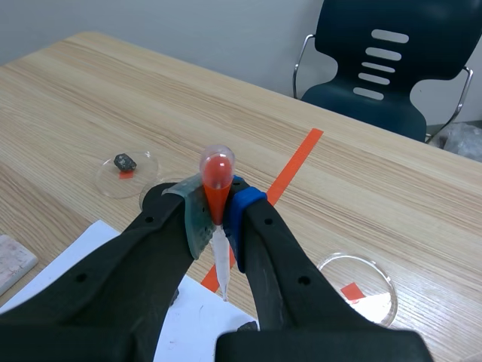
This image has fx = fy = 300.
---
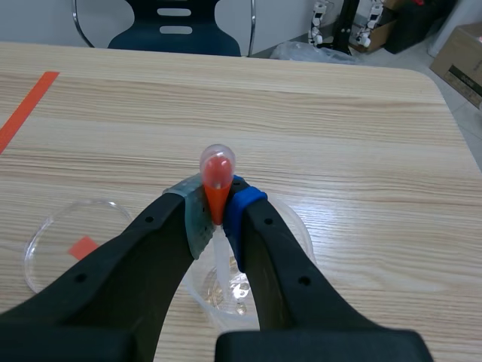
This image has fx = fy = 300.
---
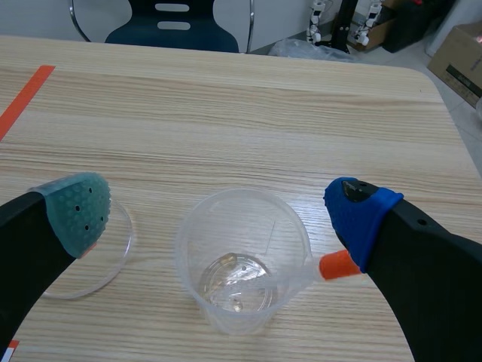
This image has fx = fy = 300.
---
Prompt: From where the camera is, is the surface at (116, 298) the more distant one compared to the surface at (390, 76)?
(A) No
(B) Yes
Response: A

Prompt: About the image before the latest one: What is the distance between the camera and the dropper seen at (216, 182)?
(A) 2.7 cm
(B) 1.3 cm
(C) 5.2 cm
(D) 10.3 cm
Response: D

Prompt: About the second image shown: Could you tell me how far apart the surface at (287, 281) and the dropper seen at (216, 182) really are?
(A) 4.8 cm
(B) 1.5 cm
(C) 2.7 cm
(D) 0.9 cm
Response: A

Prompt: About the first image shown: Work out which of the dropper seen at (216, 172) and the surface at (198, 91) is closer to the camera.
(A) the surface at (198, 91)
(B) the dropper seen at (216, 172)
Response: B

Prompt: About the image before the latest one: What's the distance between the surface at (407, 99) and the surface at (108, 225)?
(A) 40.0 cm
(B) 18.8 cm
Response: A

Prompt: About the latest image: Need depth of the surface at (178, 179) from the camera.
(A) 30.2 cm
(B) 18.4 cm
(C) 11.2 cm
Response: A

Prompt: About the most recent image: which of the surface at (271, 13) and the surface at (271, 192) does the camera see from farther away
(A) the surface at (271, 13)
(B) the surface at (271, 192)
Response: A

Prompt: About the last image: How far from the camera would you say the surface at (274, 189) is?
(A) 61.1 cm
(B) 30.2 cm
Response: B

